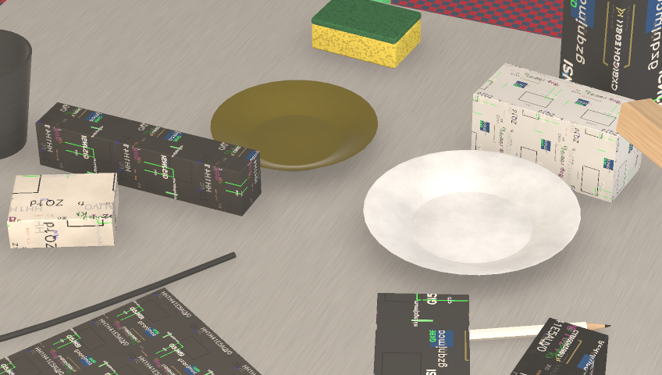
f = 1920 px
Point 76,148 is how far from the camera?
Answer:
1.67 metres.
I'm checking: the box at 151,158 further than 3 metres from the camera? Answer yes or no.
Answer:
No.
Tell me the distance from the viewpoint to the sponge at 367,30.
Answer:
1.83 metres.
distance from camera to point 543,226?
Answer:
1.60 metres.
